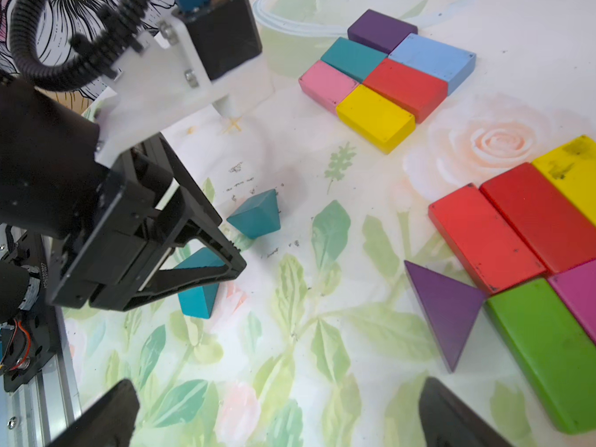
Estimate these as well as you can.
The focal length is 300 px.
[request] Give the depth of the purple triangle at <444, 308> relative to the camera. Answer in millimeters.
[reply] 160 millimeters
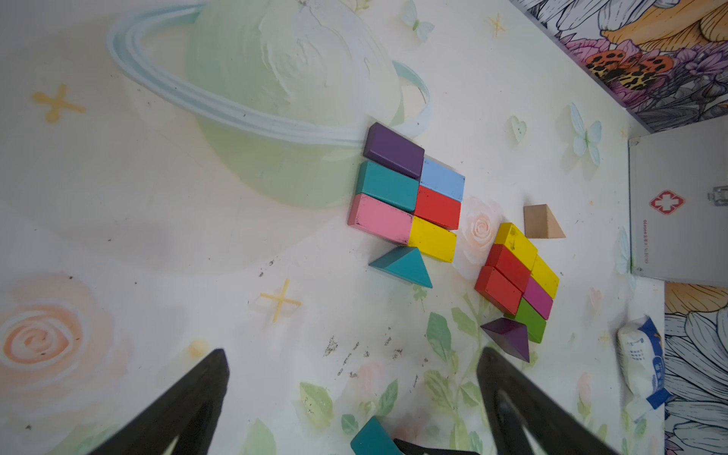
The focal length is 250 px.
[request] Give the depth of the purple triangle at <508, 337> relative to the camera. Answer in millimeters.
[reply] 280 millimeters
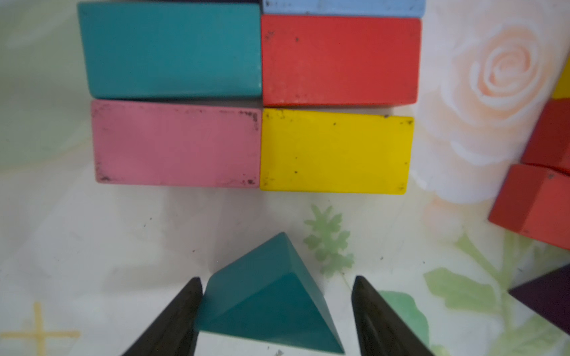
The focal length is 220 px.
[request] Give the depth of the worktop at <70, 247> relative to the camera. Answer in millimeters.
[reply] 98 millimeters
